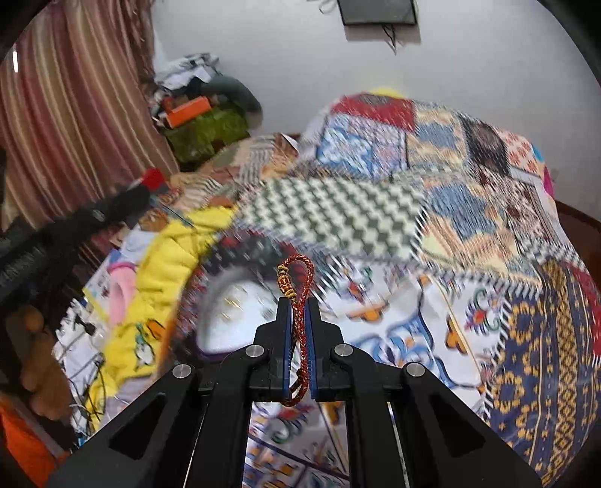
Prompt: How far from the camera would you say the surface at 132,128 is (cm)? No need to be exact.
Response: approx. 121 centimeters

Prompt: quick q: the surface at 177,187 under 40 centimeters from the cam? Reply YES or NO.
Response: NO

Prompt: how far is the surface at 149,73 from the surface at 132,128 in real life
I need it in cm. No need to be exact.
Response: approx. 60 centimeters

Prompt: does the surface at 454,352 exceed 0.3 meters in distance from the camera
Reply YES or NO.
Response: NO

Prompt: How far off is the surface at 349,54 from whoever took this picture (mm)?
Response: approx. 948 millimeters

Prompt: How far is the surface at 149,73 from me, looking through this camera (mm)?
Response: approx. 1229 millimeters

